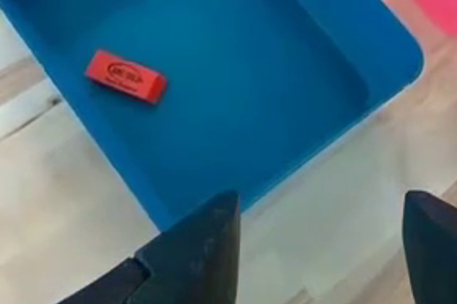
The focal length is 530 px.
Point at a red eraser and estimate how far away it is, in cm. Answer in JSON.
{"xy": [128, 77], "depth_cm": 34.8}
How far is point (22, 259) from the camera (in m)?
0.32
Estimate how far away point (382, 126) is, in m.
0.37
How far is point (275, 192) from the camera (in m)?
0.35
